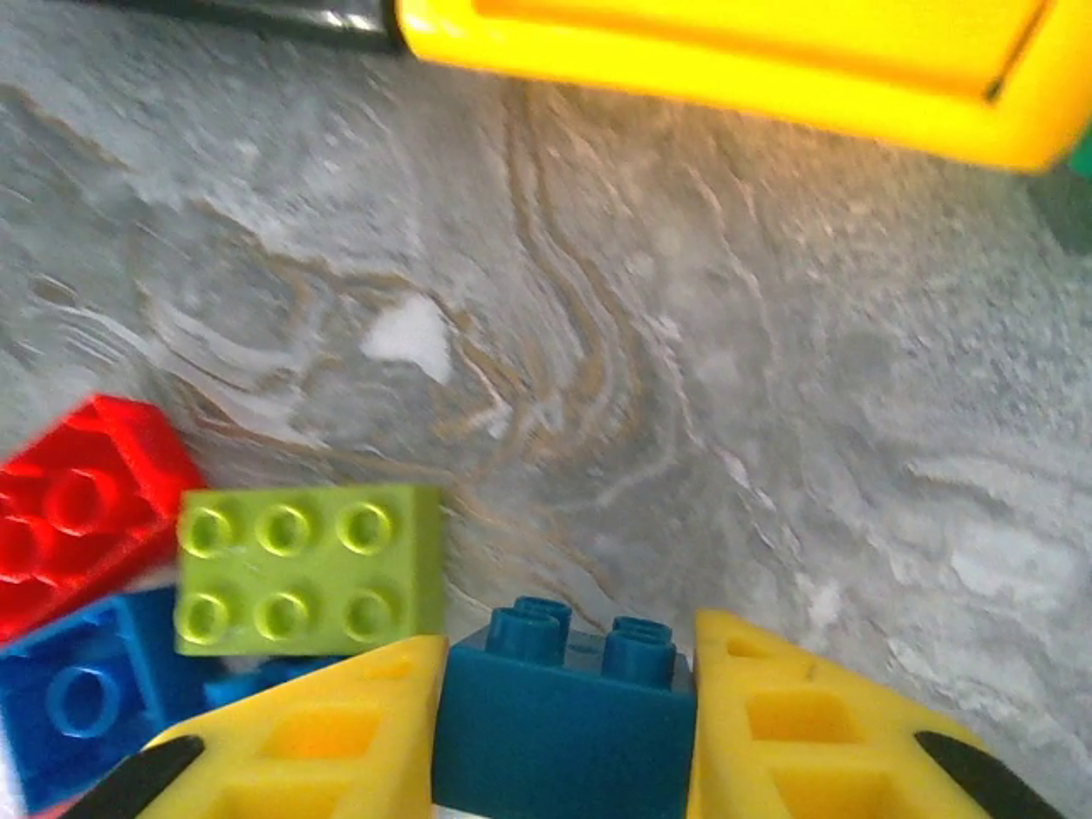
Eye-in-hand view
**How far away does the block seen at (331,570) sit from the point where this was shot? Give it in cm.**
Around 12.6 cm.

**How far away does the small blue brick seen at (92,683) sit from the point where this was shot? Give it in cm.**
Around 13.1 cm.

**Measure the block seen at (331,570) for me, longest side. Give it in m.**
Around 0.050 m.

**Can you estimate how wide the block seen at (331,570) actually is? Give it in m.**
Around 0.031 m.

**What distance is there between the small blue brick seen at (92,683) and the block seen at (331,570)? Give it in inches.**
Around 2.2 in.

